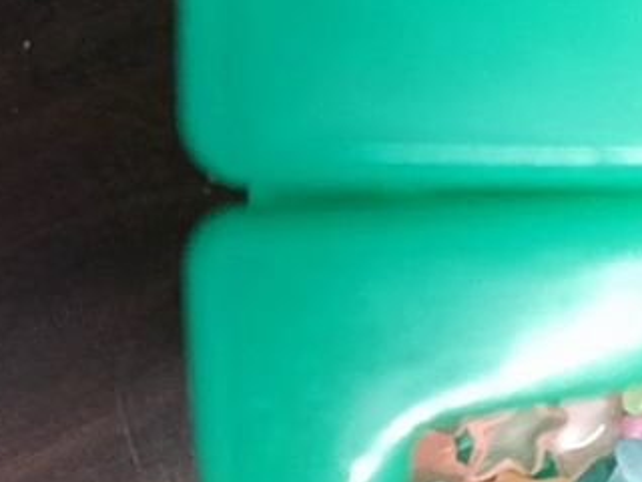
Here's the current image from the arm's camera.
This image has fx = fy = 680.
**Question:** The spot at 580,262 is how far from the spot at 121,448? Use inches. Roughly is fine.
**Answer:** 5 inches.

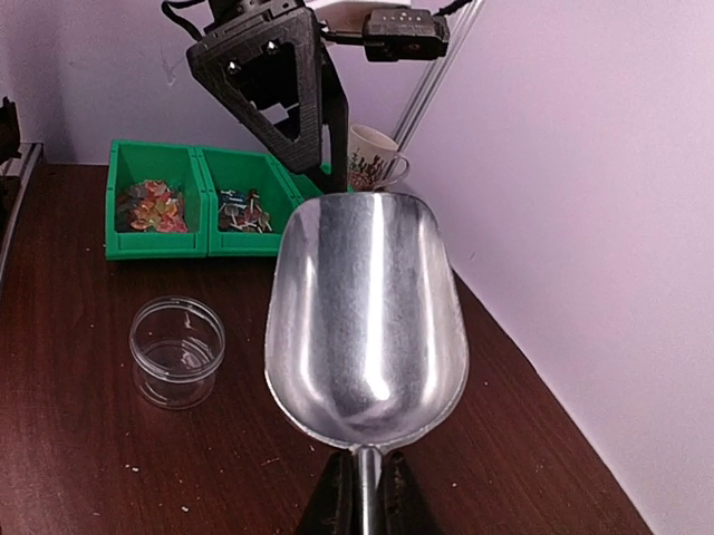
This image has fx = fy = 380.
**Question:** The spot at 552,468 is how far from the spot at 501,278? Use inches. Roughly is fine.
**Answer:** 14 inches.

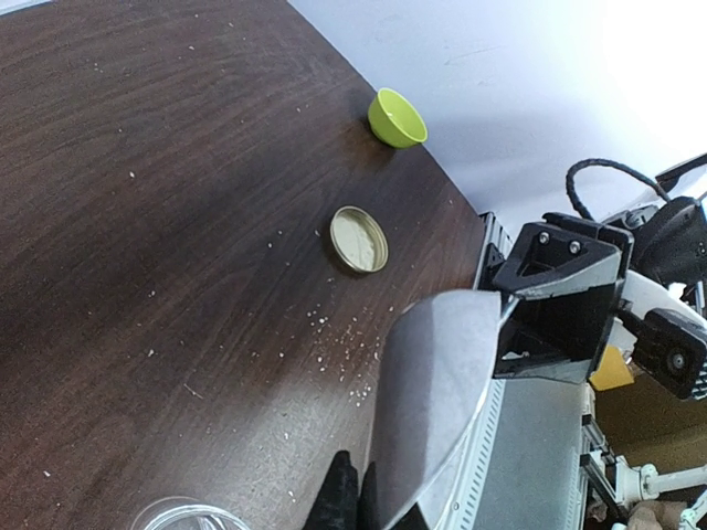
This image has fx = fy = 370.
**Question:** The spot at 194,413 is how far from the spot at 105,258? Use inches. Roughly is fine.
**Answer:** 5 inches.

